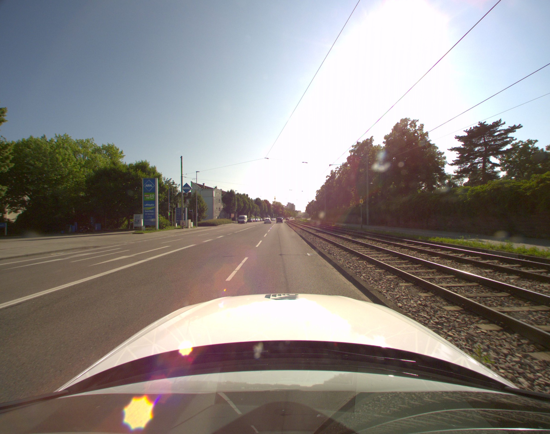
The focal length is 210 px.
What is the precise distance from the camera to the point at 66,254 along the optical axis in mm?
10488

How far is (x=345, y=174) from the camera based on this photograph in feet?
140

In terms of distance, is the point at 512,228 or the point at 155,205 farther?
the point at 155,205

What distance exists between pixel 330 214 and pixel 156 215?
131 ft

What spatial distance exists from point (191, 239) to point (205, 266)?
954 centimetres

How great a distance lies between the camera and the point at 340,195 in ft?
167

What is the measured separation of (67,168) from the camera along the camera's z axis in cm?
3097

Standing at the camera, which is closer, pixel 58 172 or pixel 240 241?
pixel 240 241

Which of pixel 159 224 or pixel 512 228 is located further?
pixel 159 224

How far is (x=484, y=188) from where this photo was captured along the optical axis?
13791 mm

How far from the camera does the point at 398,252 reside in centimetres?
909

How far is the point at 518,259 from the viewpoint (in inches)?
264

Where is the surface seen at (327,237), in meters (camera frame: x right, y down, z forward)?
(3.86, 1.71, 16.34)

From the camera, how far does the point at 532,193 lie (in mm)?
10969

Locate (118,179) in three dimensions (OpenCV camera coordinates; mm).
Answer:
(-22598, -5035, 29009)

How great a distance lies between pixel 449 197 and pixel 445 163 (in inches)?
888

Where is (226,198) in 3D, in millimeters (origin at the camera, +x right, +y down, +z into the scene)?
(-16358, -5481, 64580)

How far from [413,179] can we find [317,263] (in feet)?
97.0

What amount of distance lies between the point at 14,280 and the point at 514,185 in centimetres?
2225

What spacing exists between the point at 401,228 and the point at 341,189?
30752 millimetres

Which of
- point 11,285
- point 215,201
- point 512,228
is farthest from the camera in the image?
point 215,201

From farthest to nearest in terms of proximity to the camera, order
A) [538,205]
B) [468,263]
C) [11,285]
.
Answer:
[538,205] > [468,263] > [11,285]

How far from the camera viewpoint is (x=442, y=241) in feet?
36.2
